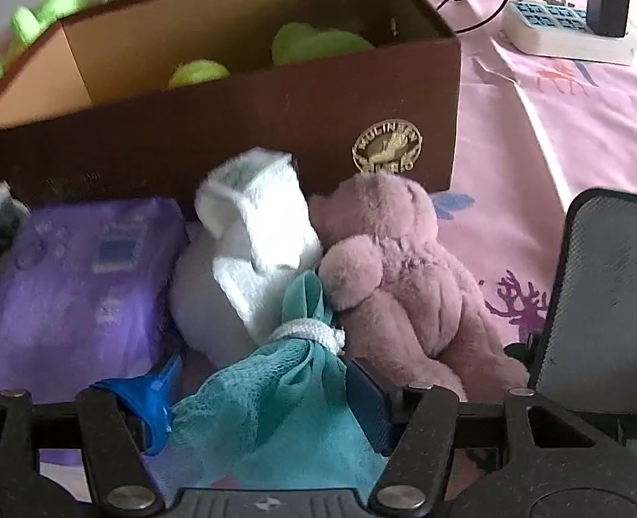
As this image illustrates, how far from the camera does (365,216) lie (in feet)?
0.754

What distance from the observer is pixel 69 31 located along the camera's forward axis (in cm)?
36.3

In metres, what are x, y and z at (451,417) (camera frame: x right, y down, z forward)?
(0.026, 0.030, 0.081)

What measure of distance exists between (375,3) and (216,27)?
0.152 metres

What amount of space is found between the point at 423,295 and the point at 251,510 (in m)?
0.164

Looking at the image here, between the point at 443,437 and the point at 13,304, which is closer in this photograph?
the point at 443,437

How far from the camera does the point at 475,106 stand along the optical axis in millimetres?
374

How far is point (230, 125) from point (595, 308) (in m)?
0.194

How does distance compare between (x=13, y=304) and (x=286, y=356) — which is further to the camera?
(x=13, y=304)

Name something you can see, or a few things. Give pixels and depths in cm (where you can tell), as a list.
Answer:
- pink teddy bear (399, 275): 21.5 cm
- brown cardboard box (238, 133): 24.1 cm
- power strip (571, 31): 41.0 cm
- green plush (312, 41): 33.8 cm
- black mesh-backed stand (627, 293)
- purple pack (72, 293): 20.4 cm

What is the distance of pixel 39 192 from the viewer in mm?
264

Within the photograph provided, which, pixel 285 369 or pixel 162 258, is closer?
pixel 285 369

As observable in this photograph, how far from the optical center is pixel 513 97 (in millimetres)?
374

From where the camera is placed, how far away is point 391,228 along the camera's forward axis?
22.9cm

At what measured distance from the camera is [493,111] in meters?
0.367

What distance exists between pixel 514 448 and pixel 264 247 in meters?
0.122

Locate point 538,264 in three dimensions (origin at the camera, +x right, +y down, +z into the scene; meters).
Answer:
(0.139, 0.004, 0.266)

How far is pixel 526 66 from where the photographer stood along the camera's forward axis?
1.345 ft
